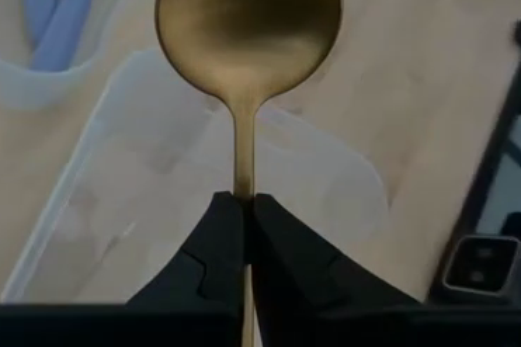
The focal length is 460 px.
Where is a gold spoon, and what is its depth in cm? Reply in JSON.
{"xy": [249, 9], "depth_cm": 10.0}
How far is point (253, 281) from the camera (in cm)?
8.8
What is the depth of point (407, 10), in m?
0.36
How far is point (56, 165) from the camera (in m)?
0.23
